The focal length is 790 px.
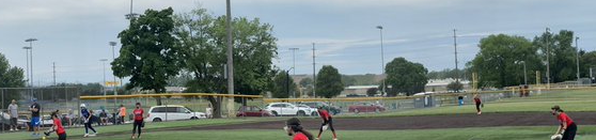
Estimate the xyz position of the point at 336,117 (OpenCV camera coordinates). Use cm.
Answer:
(246, 304, 5116)

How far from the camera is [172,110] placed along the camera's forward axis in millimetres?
56381

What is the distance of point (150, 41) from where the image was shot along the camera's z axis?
72.8 metres

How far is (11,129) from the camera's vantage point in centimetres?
4398

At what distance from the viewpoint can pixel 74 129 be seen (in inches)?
1677

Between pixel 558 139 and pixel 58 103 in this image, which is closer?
pixel 558 139

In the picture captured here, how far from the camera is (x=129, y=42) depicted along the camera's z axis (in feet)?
241

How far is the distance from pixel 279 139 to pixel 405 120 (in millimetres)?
14211

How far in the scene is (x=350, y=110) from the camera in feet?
223

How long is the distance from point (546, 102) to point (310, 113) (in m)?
20.3

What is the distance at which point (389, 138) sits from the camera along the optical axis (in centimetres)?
2933

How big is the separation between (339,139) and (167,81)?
4704 cm

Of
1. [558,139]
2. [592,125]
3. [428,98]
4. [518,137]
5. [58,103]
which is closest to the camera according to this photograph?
[558,139]

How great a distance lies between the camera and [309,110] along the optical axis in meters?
62.8

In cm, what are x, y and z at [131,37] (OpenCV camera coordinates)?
(-1575, -305, 7336)

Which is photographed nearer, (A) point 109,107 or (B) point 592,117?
(B) point 592,117

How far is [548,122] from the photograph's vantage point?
35.2m

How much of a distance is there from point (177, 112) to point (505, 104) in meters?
29.0

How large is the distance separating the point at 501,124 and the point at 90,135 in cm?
1861

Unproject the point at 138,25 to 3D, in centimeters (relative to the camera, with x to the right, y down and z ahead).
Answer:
(-1516, -426, 7349)

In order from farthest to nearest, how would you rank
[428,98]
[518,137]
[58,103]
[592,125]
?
[428,98]
[58,103]
[592,125]
[518,137]

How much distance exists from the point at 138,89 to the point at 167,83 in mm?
4744
